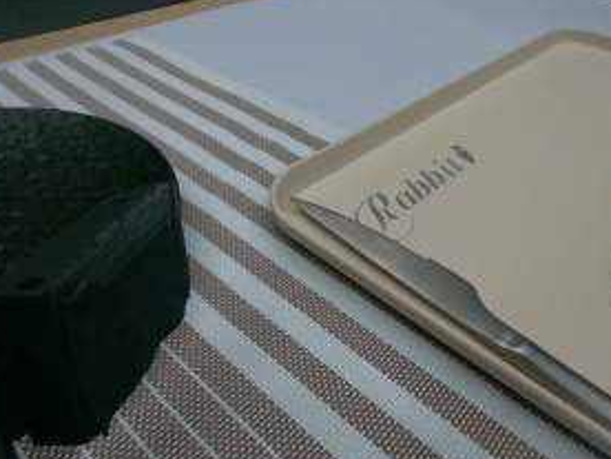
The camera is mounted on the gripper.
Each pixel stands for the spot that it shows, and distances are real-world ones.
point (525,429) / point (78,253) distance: 149 mm
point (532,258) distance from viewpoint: 207 mm
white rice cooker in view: false
